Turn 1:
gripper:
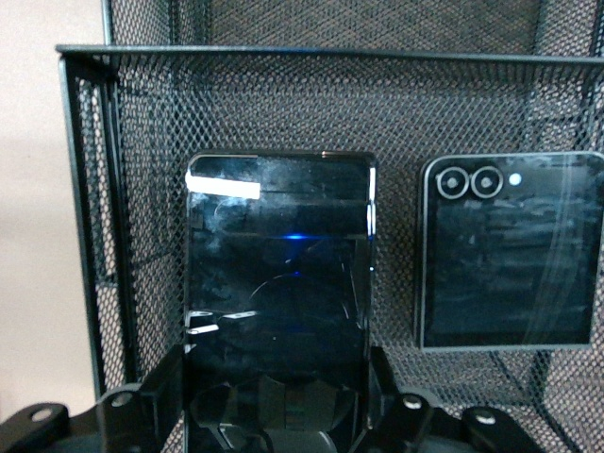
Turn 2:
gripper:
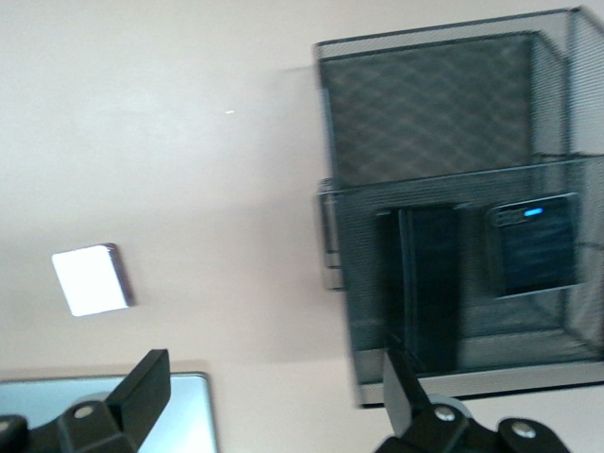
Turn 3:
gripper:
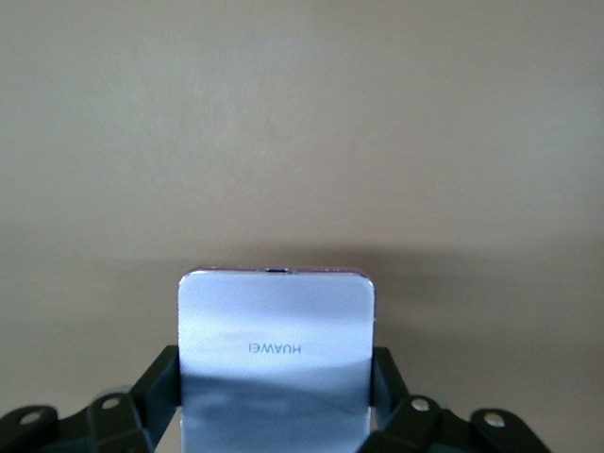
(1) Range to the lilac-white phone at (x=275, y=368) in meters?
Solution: ~0.135 meters.
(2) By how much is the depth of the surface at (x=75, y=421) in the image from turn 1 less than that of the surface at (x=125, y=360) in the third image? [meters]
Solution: 0.114 meters.
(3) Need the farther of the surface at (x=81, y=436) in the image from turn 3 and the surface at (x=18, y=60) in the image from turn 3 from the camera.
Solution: The surface at (x=18, y=60) in the image from turn 3.
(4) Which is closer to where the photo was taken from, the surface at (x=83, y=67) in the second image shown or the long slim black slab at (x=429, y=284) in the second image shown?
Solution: The long slim black slab at (x=429, y=284) in the second image shown.
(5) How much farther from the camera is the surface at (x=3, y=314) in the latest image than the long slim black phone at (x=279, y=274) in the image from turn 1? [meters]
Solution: 0.073 meters.
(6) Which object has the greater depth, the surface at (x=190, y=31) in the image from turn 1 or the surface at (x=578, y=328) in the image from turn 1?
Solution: The surface at (x=190, y=31) in the image from turn 1.
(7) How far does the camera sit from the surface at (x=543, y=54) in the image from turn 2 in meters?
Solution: ~0.394 meters.
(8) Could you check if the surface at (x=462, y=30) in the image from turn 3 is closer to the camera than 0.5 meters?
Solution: Yes.
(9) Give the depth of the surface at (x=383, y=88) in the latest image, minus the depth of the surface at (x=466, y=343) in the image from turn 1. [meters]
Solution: 0.055 meters.
